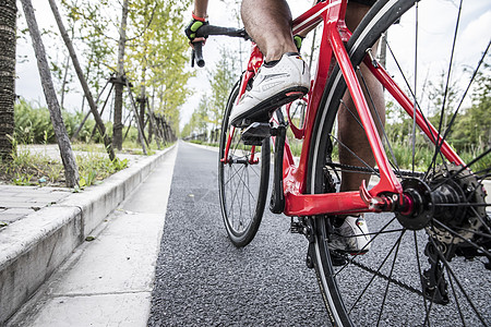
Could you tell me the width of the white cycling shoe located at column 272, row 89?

10.7 centimetres.

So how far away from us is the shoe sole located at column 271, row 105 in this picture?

90.6 centimetres.

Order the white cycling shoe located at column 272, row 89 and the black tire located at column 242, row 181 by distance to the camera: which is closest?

The white cycling shoe.

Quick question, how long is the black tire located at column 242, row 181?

71.8 centimetres.

